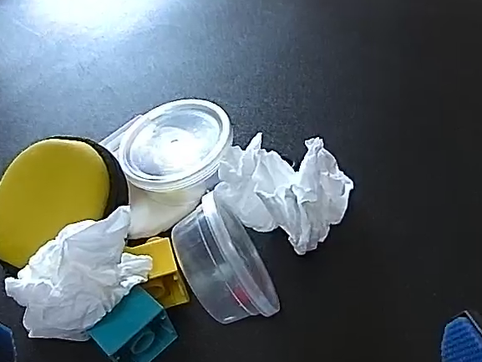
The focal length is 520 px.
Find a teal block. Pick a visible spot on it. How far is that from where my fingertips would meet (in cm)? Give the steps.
Where the fingertips would meet: at (228, 319), depth ≈ 12.9 cm
Teal block: at (134, 330), depth ≈ 20.4 cm
Forward = object depth − fingertip depth = 20.4 − 12.9 = 7.5 cm
Right of the fingertips ≈ -3.8 cm
Down from the fingertips ≈ 2.7 cm
Straight-line distance = √(forward² + right² + down²) = √(7.5² + (-3.8)² + 2.7²) = 8.8 cm
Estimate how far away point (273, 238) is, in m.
0.261
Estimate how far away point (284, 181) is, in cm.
23.7
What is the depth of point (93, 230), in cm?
19.4
